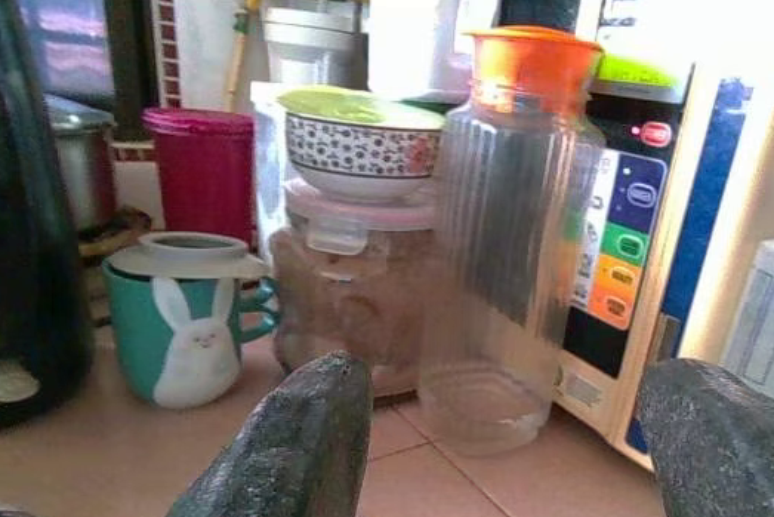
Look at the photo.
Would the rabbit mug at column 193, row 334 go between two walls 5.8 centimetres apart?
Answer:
no
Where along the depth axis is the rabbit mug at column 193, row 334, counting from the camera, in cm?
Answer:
Looks like 36.9 centimetres.
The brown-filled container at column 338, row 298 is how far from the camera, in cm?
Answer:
Somewhere near 37.5 centimetres.
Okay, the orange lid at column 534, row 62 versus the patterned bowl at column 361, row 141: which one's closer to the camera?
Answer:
The orange lid, it seems.
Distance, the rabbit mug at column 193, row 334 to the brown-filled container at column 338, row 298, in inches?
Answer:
Approximately 3.6 inches.
